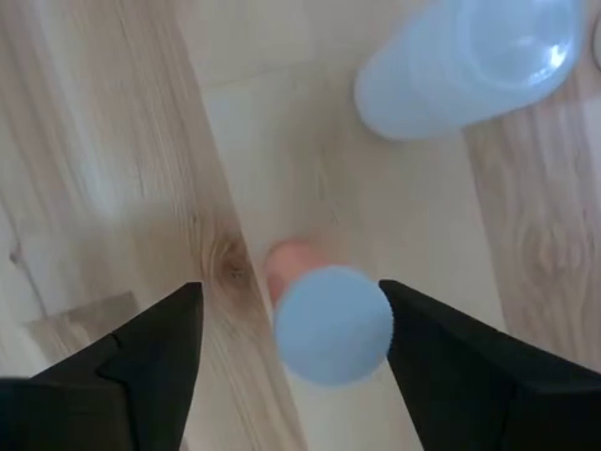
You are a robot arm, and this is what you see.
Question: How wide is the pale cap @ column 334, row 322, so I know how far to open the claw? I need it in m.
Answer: Somewhere near 0.026 meters.

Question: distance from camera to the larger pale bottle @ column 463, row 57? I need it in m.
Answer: The camera is 0.089 meters from the larger pale bottle @ column 463, row 57.

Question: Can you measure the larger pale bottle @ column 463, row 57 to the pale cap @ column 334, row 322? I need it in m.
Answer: roughly 0.065 meters

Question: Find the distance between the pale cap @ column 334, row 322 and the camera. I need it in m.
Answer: Roughly 0.088 meters from the viewpoint.

